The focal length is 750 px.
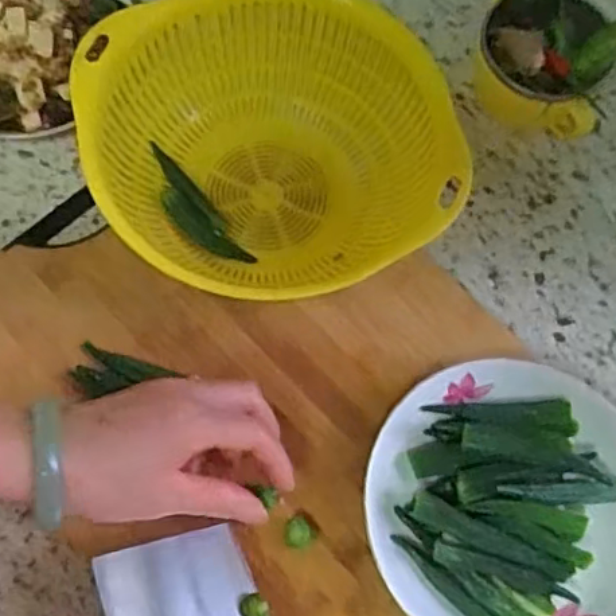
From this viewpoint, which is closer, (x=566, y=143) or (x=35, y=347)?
(x=35, y=347)

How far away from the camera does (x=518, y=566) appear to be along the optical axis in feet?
1.368

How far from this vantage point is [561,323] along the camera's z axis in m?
0.533

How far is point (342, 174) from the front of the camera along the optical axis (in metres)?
0.525

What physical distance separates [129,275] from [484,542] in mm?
277

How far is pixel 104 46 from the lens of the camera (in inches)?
17.82

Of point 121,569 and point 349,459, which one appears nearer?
point 121,569

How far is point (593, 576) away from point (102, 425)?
0.293 m

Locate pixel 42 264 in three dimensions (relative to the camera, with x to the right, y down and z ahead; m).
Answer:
(-0.177, -0.029, 0.496)

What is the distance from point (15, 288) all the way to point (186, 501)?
202mm

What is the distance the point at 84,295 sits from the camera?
494mm

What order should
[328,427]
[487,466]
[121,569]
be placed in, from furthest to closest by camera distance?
[328,427] → [487,466] → [121,569]

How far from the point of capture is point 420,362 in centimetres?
50.4

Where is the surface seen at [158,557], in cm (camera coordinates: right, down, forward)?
(-8.0, 13.3, 39.4)

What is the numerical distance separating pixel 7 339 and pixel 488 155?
1.205 ft

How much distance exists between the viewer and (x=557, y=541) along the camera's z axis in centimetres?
42.1

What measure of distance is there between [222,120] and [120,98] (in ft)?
0.273

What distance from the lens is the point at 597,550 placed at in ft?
1.461

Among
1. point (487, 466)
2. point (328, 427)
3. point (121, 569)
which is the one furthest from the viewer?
point (328, 427)

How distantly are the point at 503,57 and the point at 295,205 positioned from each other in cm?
18.6

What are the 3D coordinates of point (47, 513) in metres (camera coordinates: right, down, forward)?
(-0.128, 0.101, 0.363)

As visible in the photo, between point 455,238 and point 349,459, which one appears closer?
point 349,459

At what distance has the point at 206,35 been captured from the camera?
1.626 feet
